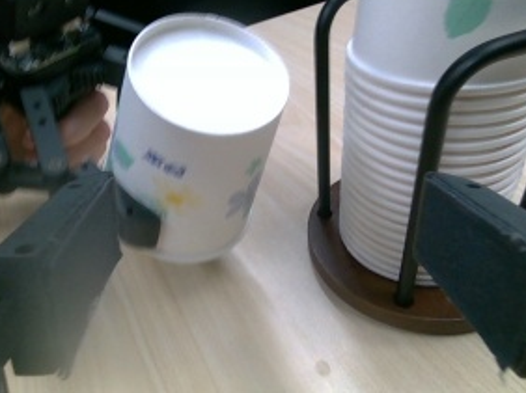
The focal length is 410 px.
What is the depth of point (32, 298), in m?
0.062
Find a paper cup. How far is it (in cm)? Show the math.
Pixel: (206, 88)
Edges: (119, 114), (264, 162)
Apparent size = √((264 − 119)² + (162 − 114)²) = 153 px
True size ≈ 5.3 cm
Depth = focal length × true size / apparent size = 410 × 5.3 / 153 = 14.2 cm
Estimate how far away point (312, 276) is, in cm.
21.1
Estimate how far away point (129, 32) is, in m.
0.210
